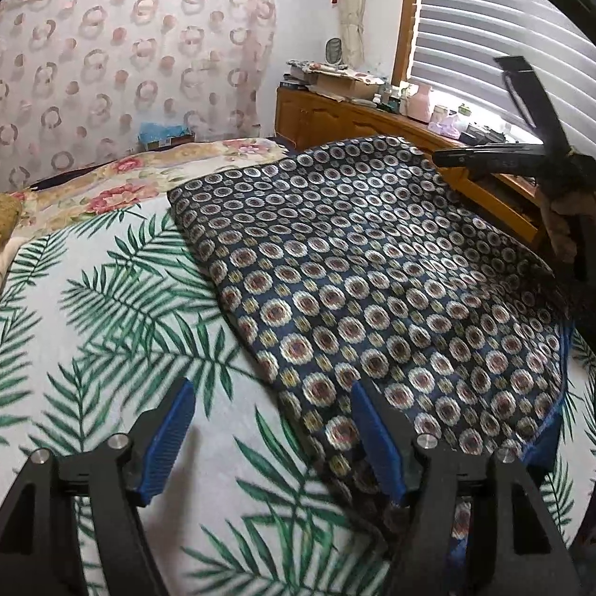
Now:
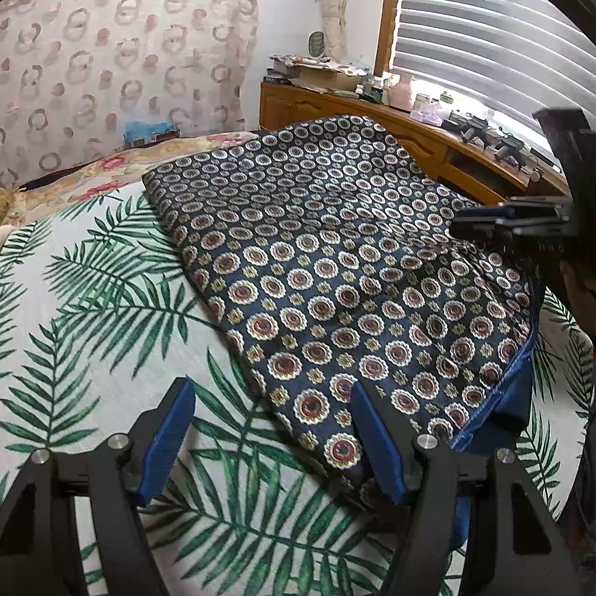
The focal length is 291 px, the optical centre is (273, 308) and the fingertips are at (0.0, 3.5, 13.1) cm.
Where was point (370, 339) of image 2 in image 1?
[423, 397]
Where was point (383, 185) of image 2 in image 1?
[421, 215]
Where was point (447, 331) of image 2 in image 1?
[490, 384]
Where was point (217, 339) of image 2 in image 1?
[266, 397]
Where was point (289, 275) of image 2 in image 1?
[341, 325]
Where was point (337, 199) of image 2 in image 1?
[379, 232]
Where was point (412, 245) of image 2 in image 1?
[455, 287]
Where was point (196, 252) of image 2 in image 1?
[239, 296]
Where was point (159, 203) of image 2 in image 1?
[190, 228]
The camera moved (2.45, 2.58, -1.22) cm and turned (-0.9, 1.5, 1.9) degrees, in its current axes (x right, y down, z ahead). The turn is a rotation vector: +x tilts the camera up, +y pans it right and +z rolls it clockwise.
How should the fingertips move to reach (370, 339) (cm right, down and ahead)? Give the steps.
Same point in image 1: (423, 397)
Lens distortion: too large to triangulate
Estimated depth ~ 14.6 cm
Right of the camera ~ 5.1 cm
Down from the camera ~ 1.7 cm
From the fingertips = (right, down, depth) - fingertips = (5.1, 1.7, 14.6) - (0.0, 3.5, 13.1) = (5.1, -1.8, 1.5) cm
Would the fingertips close on that exact spot? no
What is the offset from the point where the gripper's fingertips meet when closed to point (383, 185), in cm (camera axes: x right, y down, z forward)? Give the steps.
Same point in image 1: (421, 215)
Lens distortion: too large to triangulate
Estimated depth ~ 27.0 cm
Right of the camera ~ 11.5 cm
Down from the camera ~ -12.9 cm
From the fingertips = (right, down, depth) - fingertips = (11.5, -12.9, 27.0) - (0.0, 3.5, 13.1) = (11.5, -16.4, 13.9) cm
Would the fingertips close on that exact spot? no
